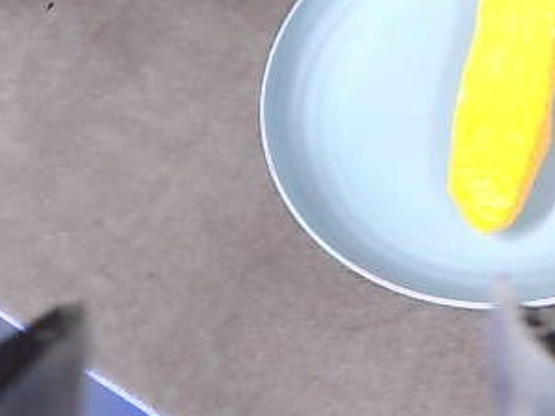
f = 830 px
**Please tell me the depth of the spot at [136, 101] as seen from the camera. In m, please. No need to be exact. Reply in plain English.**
0.43 m or so.

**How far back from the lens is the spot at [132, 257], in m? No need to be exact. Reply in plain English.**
About 0.39 m.

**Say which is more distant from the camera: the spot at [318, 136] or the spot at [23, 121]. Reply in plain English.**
The spot at [23, 121] is farther.

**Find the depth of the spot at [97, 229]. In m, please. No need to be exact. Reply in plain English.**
Approximately 0.40 m.

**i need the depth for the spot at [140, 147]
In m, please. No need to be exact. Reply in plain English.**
I'd say 0.41 m.

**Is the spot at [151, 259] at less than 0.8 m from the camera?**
yep

